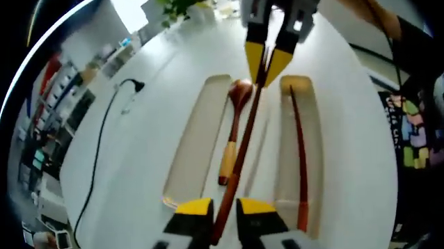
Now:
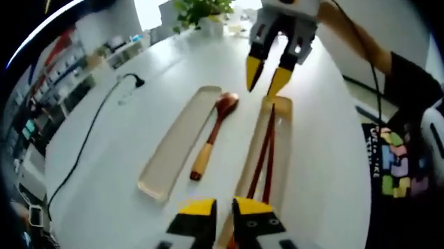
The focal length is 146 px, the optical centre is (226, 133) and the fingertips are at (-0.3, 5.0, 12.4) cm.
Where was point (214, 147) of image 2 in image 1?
[237, 145]
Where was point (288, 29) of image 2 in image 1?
[284, 1]
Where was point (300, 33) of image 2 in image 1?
[301, 5]
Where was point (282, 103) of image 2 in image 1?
[300, 84]
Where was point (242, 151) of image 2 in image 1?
[270, 144]
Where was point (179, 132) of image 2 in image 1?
[196, 133]
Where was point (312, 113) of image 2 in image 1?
[331, 89]
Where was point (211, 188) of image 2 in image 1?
[243, 192]
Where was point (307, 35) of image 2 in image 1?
[310, 8]
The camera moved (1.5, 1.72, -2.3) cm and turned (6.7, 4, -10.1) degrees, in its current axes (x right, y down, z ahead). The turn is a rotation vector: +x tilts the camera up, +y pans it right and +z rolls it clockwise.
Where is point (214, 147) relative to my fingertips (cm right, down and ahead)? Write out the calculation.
Match in image 1: (237, 145)
Lens distortion: small
With the camera's turn undone = (237, 145) rotated by (-6.7, -4, 10.1) degrees = (223, 163)
Parallax in y = 163 - 147 = 16 px
Pixels from centre = 163 - 133 = 30 px
Depth = (focal length * move down - pixels from centre * move ahead) / parallax = (146 * 1.72 - 30 * (-2.3)) / 16 = (251.12 - (-69)) / 16 = 320.12 / 16 = 20.0 cm
Right of the camera = (x - centre x) * depth / focal length = (214 - 226) * 20.0 / 146 = -1.6 cm
Down from the camera = (y - centre y) * depth / focal length = (147 - 133) * 20.0 / 146 = 1.9 cm
Offset = (right, down, depth) - fingertips = (-1.6, 1.9, 20.0) - (-0.3, 5.0, 12.4) = (-1.3, -3.1, 7.6) cm
Is that point where the fingertips would close? no
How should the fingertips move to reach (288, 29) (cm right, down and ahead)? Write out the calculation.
Match in image 1: (284, 1)
Lens distortion: too large to triangulate
Depth by eye ~ 15.8 cm
Right of the camera ~ 9.0 cm
Down from the camera ~ -15.1 cm
Offset = (right, down, depth) - fingertips = (9.0, -15.1, 15.8) - (-0.3, 5.0, 12.4) = (9.3, -20.1, 3.4) cm
Is that point where the fingertips would close? no
